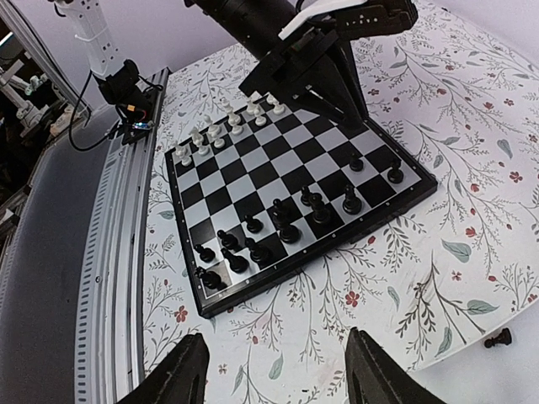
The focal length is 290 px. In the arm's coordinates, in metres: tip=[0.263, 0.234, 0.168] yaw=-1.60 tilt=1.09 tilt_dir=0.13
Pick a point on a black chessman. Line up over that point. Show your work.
Black chessman: at (396, 176)
Going straight down, the gripper lands at: (330, 363)
Offset right in the image ≈ 0.092 m
Offset up in the image ≈ 0.169 m
Image right, in the arm's axes = (cos(yaw), sin(yaw)) = (cos(-1.60), sin(-1.60)) = (-0.029, -1.000)
Image up, in the arm's axes = (-sin(yaw), cos(yaw)) = (1.000, -0.029)
Move = offset right · image right + offset up · image up = 0.092 · (-0.029, -1.000) + 0.169 · (1.000, -0.029) = (0.166, -0.097) m
New position = tip + move = (0.263, 0.234) + (0.166, -0.097) = (0.429, 0.137) m
Distance to move = √(0.166² + (-0.097)²) = 0.192 m
Lined up before the move (within 0.02 m)? 0.192 ≥ 0.02, so no
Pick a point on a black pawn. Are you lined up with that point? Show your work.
Black pawn: at (206, 254)
Going straight down, the gripper lands at: (330, 363)
Offset right in the image ≈ -0.117 m
Offset up in the image ≈ 0.117 m
Image right, in the arm's axes = (cos(yaw), sin(yaw)) = (cos(-1.60), sin(-1.60)) = (-0.029, -1.000)
Image up, in the arm's axes = (-sin(yaw), cos(yaw)) = (1.000, -0.029)
Move = offset right · image right + offset up · image up = -0.117 · (-0.029, -1.000) + 0.117 · (1.000, -0.029) = (0.120, 0.114) m
New position = tip + move = (0.263, 0.234) + (0.120, 0.114) = (0.383, 0.348) m
Distance to move = √(0.120² + 0.114²) = 0.166 m
Lined up (within 0.02 m)? 0.166 ≥ 0.02, so no
